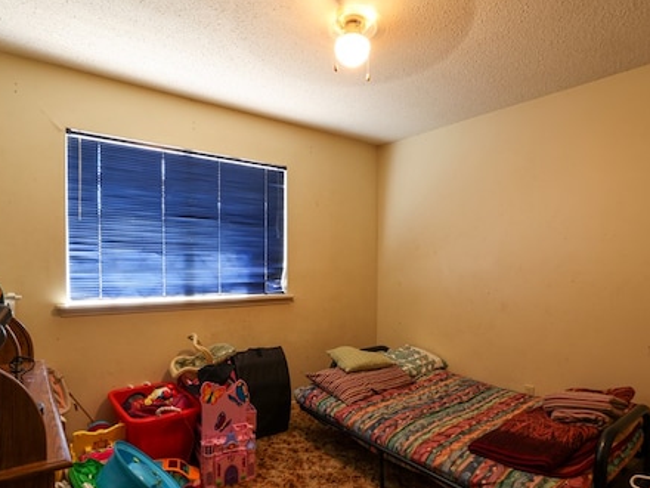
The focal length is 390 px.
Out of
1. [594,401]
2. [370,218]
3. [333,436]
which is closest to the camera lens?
[594,401]

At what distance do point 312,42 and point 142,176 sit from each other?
4.92ft

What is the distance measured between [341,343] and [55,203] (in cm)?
251

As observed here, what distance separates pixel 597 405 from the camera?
1.95m

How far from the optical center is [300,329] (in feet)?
11.2

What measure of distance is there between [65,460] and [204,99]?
255cm

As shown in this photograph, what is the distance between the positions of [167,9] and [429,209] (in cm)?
243

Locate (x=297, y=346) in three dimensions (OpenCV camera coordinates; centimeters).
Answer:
(-24, 93, 338)

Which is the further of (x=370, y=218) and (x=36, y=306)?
(x=370, y=218)

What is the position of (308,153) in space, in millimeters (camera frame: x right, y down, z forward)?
(-149, -799, 3524)

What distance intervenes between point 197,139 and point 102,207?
819mm

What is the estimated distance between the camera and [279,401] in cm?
281

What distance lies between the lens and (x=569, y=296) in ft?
8.35

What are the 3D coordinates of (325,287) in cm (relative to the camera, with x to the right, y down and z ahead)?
(1, 42, 358)

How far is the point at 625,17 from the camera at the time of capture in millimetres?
1882

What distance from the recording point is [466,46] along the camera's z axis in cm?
216

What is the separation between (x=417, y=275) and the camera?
11.7 ft

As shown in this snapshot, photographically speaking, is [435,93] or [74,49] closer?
[74,49]

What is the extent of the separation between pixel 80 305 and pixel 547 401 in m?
2.93

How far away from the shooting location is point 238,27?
2.01 meters

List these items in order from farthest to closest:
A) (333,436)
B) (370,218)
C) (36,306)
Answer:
(370,218)
(333,436)
(36,306)

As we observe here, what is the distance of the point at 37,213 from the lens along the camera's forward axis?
7.78ft
